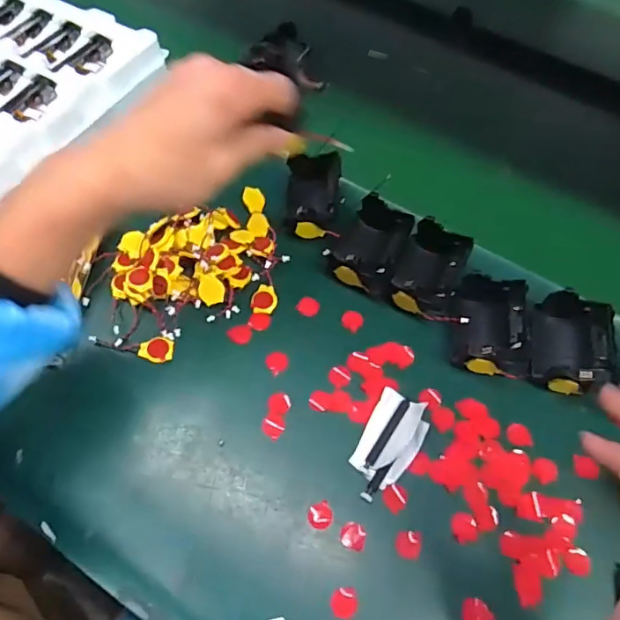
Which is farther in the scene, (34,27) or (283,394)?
(34,27)

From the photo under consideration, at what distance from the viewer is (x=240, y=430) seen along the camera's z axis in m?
0.35

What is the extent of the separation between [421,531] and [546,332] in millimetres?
175

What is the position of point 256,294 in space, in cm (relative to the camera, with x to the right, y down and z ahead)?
(-4.2, -1.2, 40.3)

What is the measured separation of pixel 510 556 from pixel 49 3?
639 mm

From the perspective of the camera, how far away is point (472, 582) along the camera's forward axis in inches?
12.25

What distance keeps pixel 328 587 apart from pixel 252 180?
0.32m

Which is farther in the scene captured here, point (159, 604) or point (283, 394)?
point (283, 394)

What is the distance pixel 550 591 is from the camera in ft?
1.04

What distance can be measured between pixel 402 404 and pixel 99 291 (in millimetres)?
247

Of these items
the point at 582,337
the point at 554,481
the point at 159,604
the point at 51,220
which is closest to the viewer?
the point at 51,220

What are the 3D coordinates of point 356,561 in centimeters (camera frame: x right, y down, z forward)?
(2.9, 15.7, 31.8)

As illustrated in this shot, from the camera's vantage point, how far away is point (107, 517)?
1.055 ft

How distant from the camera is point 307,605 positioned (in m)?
0.30

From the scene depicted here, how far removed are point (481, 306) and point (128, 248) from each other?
288 mm

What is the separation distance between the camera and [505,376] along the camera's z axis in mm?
380

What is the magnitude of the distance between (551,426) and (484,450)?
54 millimetres

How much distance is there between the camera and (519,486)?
13.48 inches

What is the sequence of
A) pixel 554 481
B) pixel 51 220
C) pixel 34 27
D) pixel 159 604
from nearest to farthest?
1. pixel 51 220
2. pixel 159 604
3. pixel 554 481
4. pixel 34 27

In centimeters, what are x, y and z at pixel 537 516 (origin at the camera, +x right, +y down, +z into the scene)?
(14.9, 13.5, 33.2)

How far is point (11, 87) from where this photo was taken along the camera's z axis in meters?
0.46

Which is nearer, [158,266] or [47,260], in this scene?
[47,260]

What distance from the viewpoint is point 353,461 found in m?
0.35
